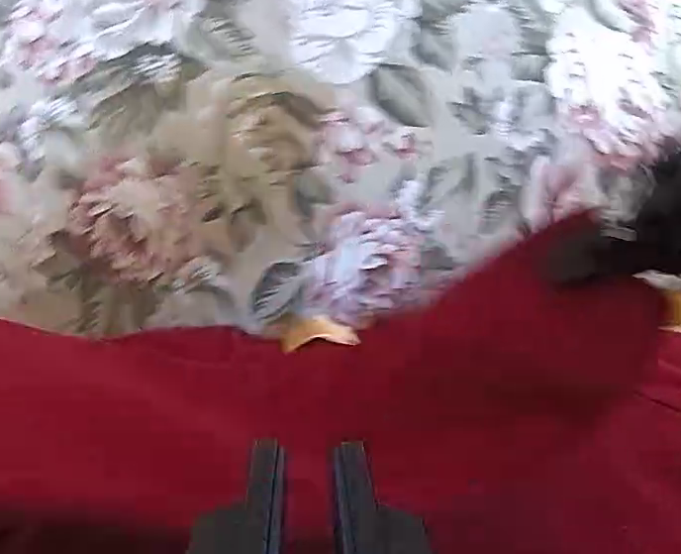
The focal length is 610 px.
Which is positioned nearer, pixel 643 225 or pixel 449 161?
pixel 643 225

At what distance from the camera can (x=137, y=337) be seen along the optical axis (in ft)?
1.179

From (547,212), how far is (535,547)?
278mm

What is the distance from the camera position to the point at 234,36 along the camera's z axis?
38.9cm

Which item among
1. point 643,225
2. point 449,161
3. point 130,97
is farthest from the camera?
point 449,161

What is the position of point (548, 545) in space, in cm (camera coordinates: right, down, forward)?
(8.3, 10.3, 21.4)

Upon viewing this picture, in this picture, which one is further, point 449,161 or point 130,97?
point 449,161

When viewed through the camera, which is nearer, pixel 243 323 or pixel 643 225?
pixel 643 225

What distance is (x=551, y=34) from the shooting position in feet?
1.454

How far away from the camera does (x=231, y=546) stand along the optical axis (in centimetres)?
8.2

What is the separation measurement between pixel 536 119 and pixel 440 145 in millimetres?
85

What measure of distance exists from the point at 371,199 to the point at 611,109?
8.76 inches

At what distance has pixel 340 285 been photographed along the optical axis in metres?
0.406

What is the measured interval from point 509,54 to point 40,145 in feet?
1.121

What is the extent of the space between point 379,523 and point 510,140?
1.262 ft

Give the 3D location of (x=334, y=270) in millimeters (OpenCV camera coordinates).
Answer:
(-4, -5, 403)

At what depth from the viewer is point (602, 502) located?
23.5 cm

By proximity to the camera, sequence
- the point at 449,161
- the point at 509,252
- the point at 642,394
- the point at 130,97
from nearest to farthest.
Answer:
1. the point at 509,252
2. the point at 642,394
3. the point at 130,97
4. the point at 449,161

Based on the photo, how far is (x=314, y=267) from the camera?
40.0 cm

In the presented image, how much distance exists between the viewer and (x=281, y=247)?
15.49 inches

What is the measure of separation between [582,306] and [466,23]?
28.3 centimetres

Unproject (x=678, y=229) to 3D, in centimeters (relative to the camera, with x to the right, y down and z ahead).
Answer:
(12.5, -1.9, 20.2)

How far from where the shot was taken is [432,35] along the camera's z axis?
0.421 m
